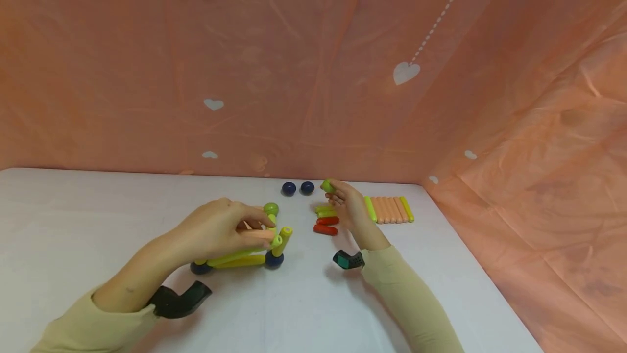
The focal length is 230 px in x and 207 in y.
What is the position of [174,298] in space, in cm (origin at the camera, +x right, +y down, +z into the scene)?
(-15.6, 14.9, 25.3)

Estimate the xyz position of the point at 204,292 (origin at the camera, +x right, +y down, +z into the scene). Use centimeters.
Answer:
(-13.2, 15.3, 27.3)

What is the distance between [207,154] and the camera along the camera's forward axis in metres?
0.500

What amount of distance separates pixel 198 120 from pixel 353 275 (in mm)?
439

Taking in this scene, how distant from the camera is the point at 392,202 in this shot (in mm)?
621

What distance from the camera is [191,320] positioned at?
0.337m

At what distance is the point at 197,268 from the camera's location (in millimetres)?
374

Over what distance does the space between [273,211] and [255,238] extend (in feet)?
0.651

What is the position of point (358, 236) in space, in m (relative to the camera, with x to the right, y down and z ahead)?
(0.076, 0.124, 0.425)

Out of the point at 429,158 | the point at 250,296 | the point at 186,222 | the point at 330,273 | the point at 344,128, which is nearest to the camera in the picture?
the point at 186,222

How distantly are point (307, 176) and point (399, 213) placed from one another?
259 millimetres

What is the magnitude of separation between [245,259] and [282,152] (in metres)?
0.259

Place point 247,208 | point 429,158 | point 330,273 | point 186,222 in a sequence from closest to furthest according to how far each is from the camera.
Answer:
point 186,222, point 247,208, point 330,273, point 429,158

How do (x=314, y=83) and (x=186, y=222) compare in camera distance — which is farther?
(x=314, y=83)

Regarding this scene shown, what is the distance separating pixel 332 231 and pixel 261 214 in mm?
249

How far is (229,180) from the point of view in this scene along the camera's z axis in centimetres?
56.2

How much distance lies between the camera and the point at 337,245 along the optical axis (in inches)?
19.75

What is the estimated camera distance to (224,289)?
380 millimetres

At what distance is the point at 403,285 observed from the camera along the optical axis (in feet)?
1.182

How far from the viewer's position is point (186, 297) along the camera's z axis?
0.857ft

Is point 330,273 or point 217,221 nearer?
point 217,221

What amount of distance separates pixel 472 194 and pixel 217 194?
63.1 centimetres

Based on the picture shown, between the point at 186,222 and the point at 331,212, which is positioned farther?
the point at 331,212
